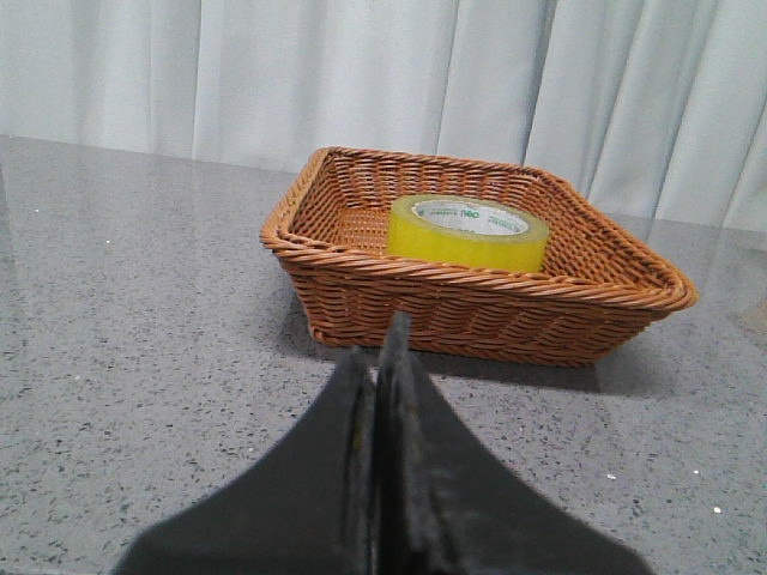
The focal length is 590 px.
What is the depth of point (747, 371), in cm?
38.3
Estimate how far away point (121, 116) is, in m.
0.759
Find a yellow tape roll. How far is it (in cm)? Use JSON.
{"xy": [496, 242], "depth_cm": 36.3}
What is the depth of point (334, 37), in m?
0.725
